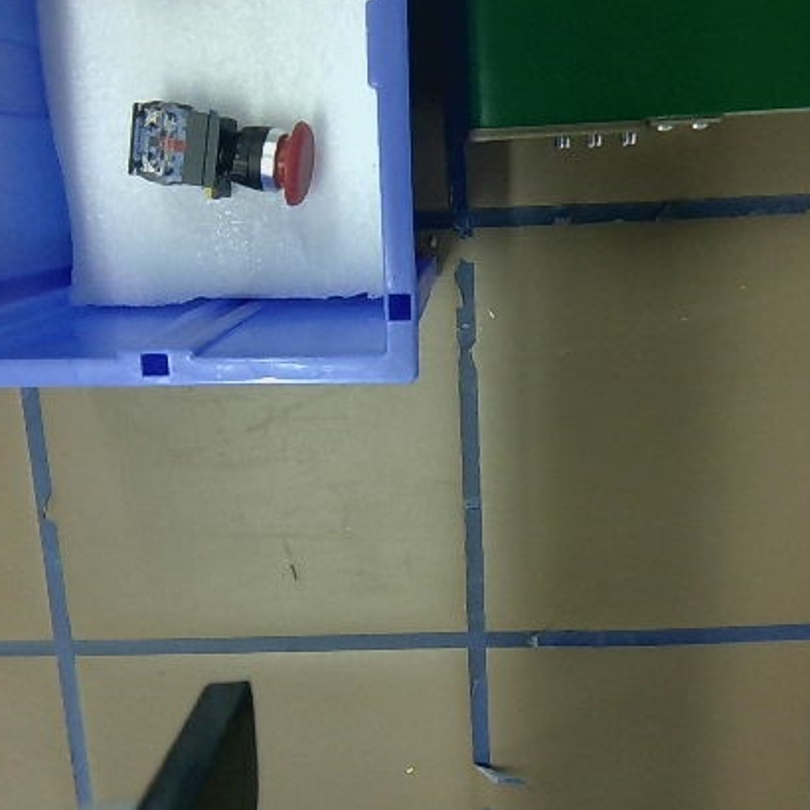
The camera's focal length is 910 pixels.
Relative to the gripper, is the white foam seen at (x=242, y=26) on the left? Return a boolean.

true

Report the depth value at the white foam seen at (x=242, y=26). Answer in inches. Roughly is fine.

approx. 17 inches

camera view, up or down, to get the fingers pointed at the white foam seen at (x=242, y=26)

up

